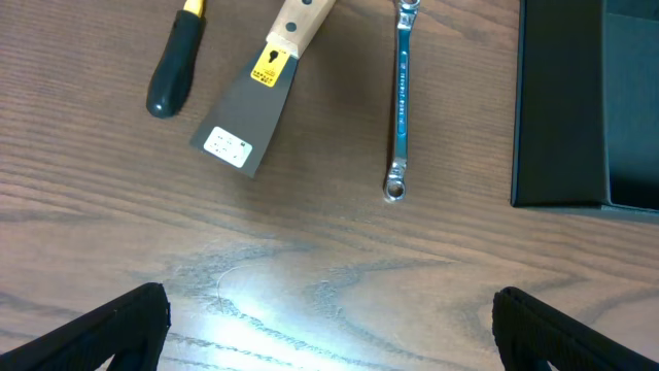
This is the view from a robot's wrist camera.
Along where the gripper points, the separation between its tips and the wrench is 15 centimeters.
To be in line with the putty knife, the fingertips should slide 7 centimeters left.
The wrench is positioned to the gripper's right.
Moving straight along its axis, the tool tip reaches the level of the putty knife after 16 centimeters.
